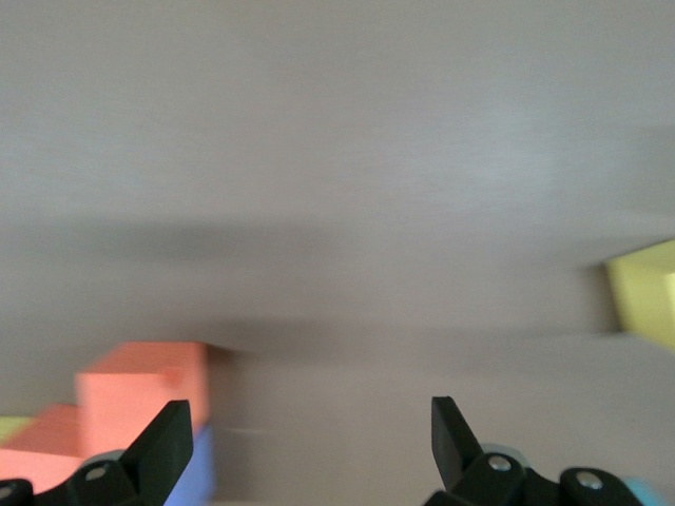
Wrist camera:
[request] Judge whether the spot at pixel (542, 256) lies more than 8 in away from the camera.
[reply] Yep
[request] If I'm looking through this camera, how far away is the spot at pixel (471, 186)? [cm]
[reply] The depth is 29.8 cm.
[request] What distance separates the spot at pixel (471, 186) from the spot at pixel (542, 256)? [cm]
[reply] Around 7.6 cm, point to point.
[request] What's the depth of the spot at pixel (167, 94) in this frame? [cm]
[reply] 28.9 cm.
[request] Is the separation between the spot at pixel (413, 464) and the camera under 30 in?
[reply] Yep
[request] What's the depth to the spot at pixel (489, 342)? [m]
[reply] Around 0.314 m.
